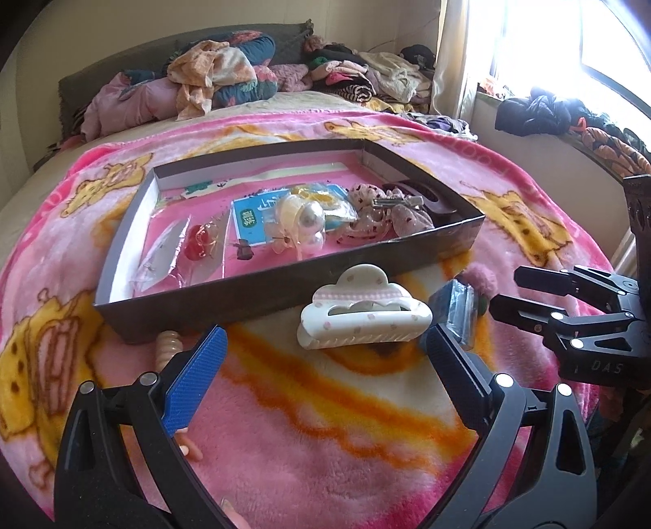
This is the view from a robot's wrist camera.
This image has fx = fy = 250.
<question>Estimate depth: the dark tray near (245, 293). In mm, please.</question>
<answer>It's about 130 millimeters away.</answer>
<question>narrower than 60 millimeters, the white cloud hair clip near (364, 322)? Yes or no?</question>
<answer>Yes.</answer>
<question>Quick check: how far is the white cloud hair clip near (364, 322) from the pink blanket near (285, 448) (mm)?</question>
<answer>Straight line: 78 millimeters.</answer>
